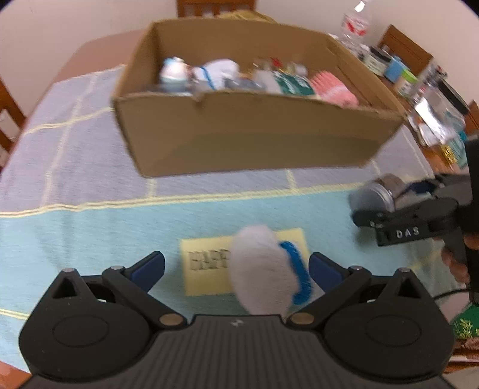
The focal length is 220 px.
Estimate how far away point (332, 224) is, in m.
0.226
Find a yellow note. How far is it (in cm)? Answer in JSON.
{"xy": [206, 266], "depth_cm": 19.0}
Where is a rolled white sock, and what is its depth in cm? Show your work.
Location: (263, 272)
Edge pixels: (233, 290), (299, 251)
Apparent size = √((299 - 233)² + (290 - 251)²) = 77 px
Actual size ≈ 6.7 cm
Depth = focal length · actual size / apparent size = 220 · 6.7 / 77 = 19.1 cm
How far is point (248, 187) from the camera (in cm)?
23.4
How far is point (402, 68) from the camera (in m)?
0.416
